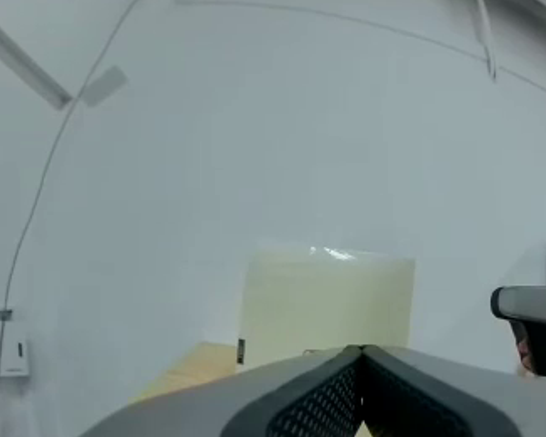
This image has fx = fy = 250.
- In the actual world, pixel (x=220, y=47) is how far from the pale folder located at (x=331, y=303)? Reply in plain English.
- It comes to 109.4 cm.
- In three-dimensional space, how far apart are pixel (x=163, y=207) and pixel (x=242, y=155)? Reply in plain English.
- roughly 31.1 cm
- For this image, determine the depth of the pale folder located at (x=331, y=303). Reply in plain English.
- Roughly 32.8 cm from the viewpoint.
